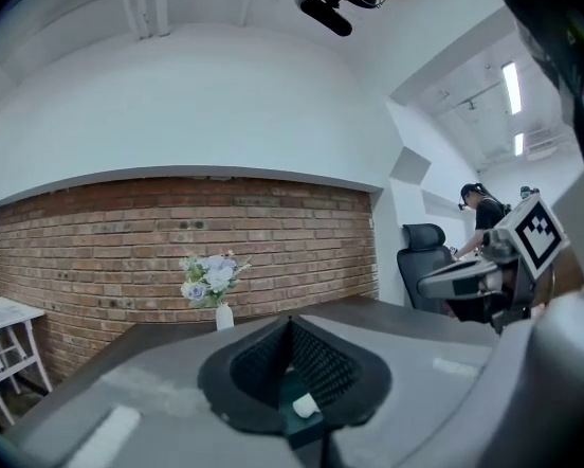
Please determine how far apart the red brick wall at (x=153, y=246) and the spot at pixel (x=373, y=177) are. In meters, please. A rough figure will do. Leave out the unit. 1.23
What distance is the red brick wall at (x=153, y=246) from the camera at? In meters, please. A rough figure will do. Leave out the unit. 0.55
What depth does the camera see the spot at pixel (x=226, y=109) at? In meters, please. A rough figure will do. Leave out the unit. 0.61
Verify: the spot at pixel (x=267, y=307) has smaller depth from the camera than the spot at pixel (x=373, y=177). Yes
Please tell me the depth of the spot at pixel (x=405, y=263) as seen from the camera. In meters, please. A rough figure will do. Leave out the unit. 0.72
